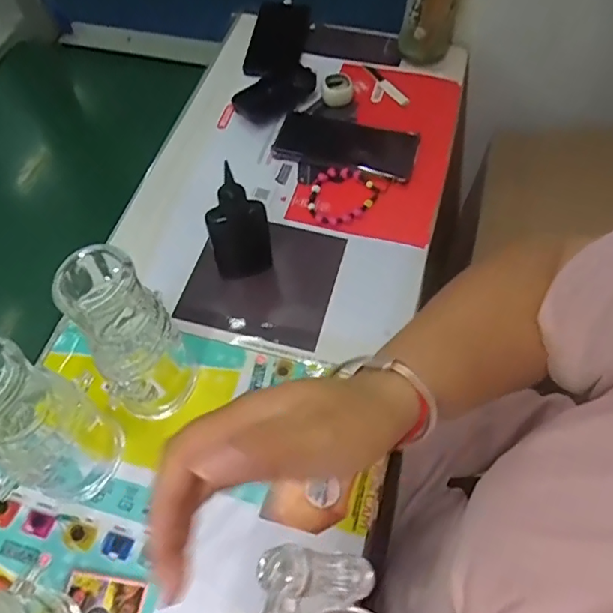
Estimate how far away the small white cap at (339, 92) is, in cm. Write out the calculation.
Edges: (337, 73), (337, 107)
Physical size parallel to the image plane ≈ 4.3 cm
Size in the image = 107 − 73 = 34 px
Focal length ≈ 530 px
Depth = focal length × physical size ÷ size in the image = 530 × 4.3 ÷ 34 = 67.0 cm
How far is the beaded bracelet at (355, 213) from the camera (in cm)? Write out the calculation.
Edges: (308, 196), (378, 196)
Physical size parallel to the image plane ≈ 7.8 cm
Size in the image = 378 − 308 = 70 px
Depth = focal length × physical size ÷ size in the image = 530 × 7.8 ÷ 70 = 59.1 cm
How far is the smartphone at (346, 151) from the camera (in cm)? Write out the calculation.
Edges: (278, 132), (415, 159)
Physical size parallel to the image plane ≈ 16.4 cm
Size in the image = √((415 − 278)² + (159 − 132)²) = 140 px
Depth = focal length × physical size ÷ size in the image = 530 × 16.4 ÷ 140 = 62.1 cm
